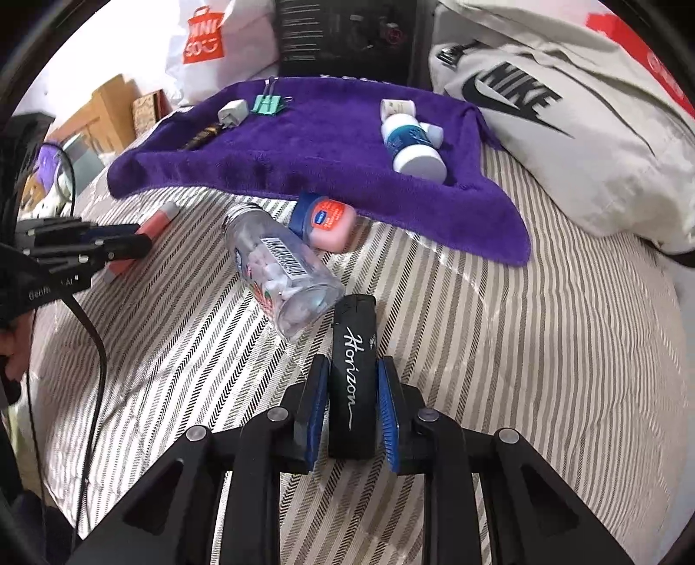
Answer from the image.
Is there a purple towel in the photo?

Yes, a purple towel is spread out on the striped cloth.

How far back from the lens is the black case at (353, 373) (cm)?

approx. 11.1 cm

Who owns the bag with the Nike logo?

The photo doesn't show who owns that bag, so I can't tell.

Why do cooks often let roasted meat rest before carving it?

Resting helps the meat hold on to more of its juices when it is cut.

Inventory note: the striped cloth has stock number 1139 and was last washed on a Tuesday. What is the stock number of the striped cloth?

It is 1139.

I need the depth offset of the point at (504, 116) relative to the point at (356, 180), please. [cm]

approx. 4.6 cm

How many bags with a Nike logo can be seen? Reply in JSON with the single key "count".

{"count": 1}

